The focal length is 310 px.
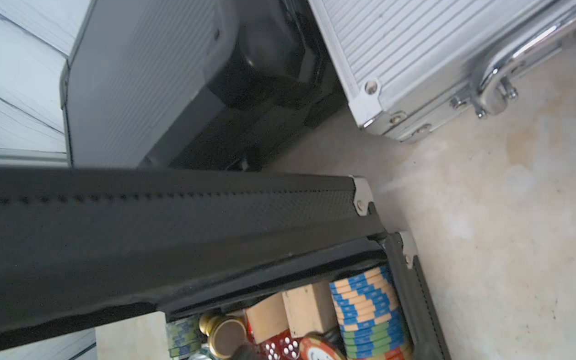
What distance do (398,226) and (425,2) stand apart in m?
0.126

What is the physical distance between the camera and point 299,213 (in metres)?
0.130

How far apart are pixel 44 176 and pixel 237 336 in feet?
0.741

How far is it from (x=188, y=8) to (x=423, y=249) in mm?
201

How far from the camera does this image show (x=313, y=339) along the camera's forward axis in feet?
0.646

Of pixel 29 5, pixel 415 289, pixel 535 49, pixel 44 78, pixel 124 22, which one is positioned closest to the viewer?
pixel 535 49

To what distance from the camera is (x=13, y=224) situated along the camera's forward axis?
0.249ft

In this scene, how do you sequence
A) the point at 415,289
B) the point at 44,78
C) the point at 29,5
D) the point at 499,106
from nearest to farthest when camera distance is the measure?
the point at 499,106
the point at 415,289
the point at 29,5
the point at 44,78

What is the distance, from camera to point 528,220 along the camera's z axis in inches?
5.60

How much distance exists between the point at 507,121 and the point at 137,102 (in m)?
0.253

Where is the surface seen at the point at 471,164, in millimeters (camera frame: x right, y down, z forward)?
(106, -8, 162)

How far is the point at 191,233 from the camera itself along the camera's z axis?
0.325 feet

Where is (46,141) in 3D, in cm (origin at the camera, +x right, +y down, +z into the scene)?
(-43.3, -6.9, 64.2)

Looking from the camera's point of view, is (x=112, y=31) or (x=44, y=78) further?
(x=44, y=78)

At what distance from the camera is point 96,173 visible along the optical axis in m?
0.089

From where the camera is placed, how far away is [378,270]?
0.168 m

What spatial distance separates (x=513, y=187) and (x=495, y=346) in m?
0.082

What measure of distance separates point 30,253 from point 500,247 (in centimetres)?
18.7

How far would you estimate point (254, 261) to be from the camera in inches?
4.26

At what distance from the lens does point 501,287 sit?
6.00 inches

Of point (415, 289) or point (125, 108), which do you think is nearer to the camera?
point (415, 289)

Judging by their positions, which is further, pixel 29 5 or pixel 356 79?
pixel 29 5

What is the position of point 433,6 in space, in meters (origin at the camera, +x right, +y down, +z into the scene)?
(0.062, -0.069, 0.121)
